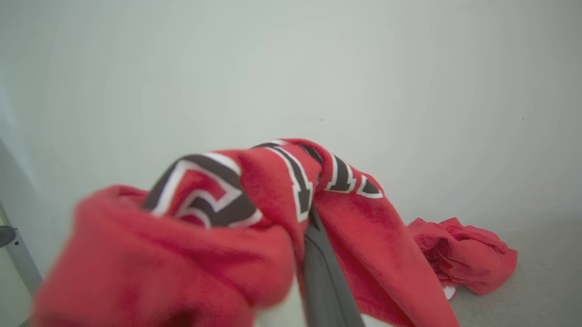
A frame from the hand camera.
Query: In this image, is the surface at [218, 109] over 1m away from the camera?
Result: No
Query: how far away is the surface at [448, 144] from the surface at [343, 67]
Use metres. Reply in plain English.
Result: It comes to 0.356m.
Query: Is the surface at [429, 87] less than 1m from the camera?
Result: Yes
Query: Taking depth into account, what's the distance between the surface at [173, 72] and the surface at [429, 87], in metres? Reply in plain English.
Result: Close to 0.690m.
Query: In the actual world, the surface at [86, 21] is how far from the surface at [295, 66], in metres? Reply in plain English.
Result: Just about 0.599m.
Query: Tell me the distance from the viewpoint to the surface at [86, 21]. Use metres. Reply in plain English.
Result: It's roughly 0.582m from the lens.
Query: Camera-to-surface at [295, 66] range, in metres? Reply in plain English.
Result: Estimated at 0.581m.
Query: How far is the surface at [343, 67] from where the picture was taken, in metres? Reply in plain English.
Result: Estimated at 0.572m.
